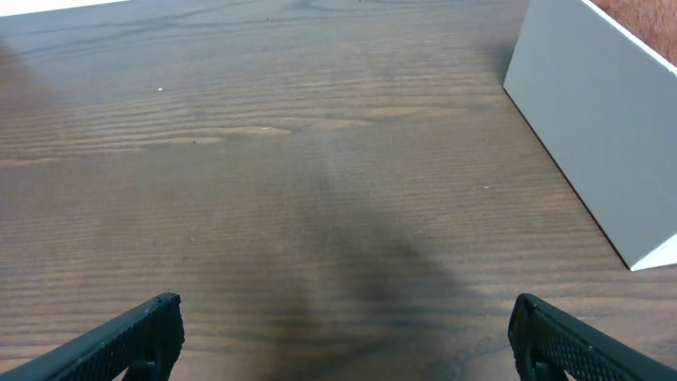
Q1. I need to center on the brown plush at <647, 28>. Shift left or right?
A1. right

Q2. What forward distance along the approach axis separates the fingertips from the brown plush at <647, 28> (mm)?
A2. 153

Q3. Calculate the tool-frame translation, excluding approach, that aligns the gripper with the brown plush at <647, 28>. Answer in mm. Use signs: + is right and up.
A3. [182, 70]

